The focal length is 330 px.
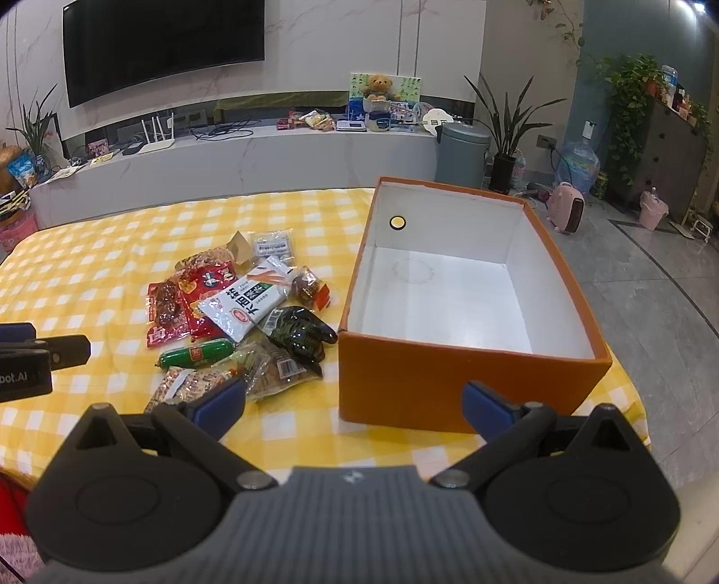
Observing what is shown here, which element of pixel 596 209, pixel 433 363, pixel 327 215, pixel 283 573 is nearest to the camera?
pixel 283 573

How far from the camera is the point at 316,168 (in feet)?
5.110

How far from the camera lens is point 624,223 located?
1713 millimetres

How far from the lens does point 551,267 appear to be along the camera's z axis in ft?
1.092

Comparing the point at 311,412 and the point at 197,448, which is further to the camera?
the point at 311,412

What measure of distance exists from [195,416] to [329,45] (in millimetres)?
1840

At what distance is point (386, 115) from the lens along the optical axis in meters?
1.507

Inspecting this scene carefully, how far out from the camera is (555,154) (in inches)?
72.38

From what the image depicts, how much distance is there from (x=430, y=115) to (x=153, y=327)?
164.4 centimetres

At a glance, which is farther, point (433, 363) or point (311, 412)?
point (311, 412)

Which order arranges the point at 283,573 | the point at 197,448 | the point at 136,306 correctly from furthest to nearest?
the point at 136,306, the point at 197,448, the point at 283,573

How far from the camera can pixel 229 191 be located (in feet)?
5.135

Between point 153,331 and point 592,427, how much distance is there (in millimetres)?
415

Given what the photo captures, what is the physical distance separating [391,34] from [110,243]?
1650mm

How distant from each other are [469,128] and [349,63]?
708 mm

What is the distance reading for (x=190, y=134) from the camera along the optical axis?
1.499m

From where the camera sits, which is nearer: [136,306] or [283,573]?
[283,573]

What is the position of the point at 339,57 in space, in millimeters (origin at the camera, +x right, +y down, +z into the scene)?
(-76, -1262, 1395)

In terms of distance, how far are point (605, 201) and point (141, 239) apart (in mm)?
2791

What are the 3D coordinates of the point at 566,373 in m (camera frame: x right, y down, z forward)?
(0.159, 0.053, 0.212)

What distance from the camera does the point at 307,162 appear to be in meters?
1.531

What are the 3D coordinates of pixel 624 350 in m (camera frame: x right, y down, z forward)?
(0.969, 0.171, 0.910)

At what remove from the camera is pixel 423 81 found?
59.83 inches
